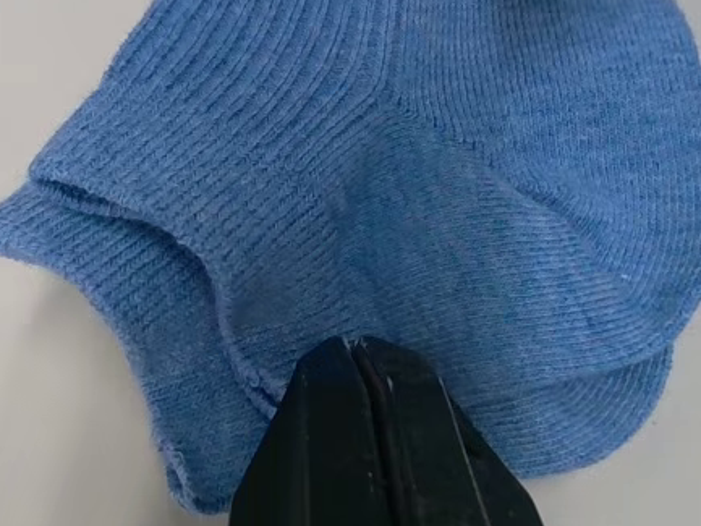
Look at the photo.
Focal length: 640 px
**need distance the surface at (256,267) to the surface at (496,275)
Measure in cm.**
3.6

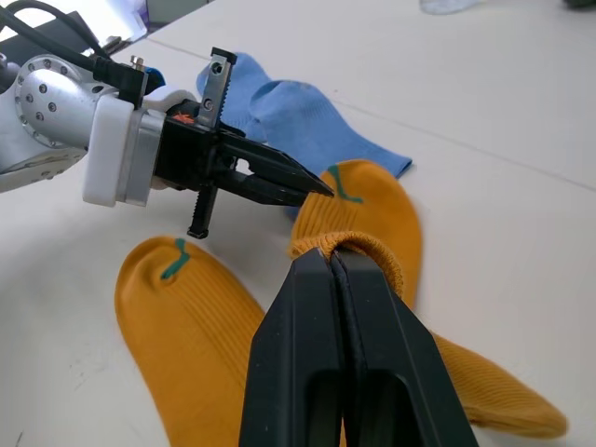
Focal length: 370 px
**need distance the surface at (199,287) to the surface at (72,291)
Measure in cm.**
10.8

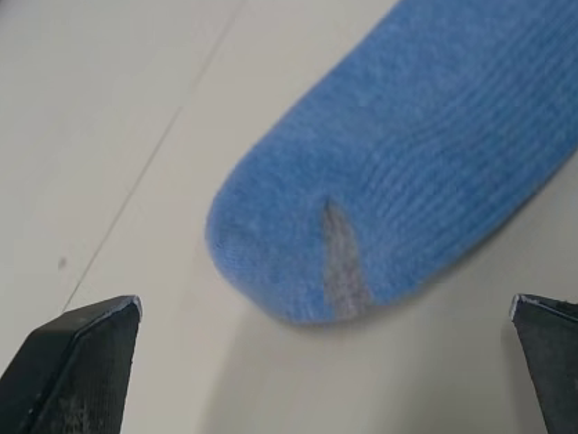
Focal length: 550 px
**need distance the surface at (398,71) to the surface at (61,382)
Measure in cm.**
11.9

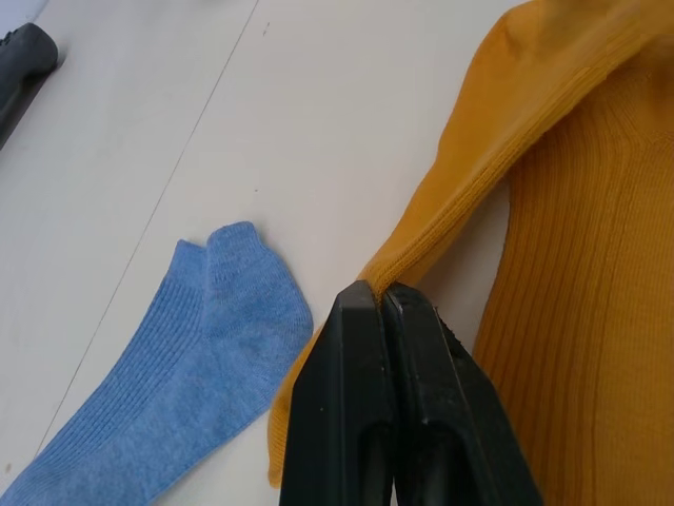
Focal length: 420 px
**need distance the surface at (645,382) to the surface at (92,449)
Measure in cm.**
21.3

